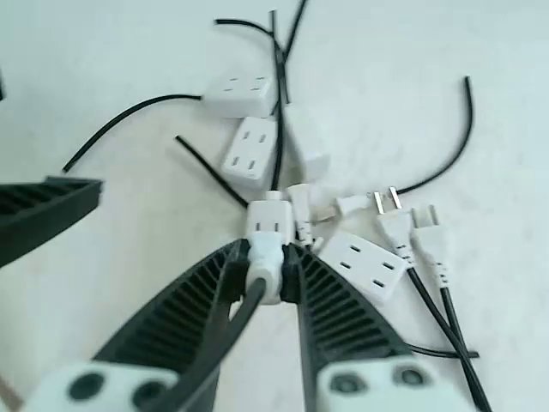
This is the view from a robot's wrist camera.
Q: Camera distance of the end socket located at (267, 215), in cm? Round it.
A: 24 cm
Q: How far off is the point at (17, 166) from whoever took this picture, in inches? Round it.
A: 12 in
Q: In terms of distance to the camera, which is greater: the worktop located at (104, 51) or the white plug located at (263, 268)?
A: the worktop
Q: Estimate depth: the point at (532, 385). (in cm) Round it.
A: 22 cm
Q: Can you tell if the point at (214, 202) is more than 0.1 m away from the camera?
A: yes
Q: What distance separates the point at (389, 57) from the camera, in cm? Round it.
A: 31 cm
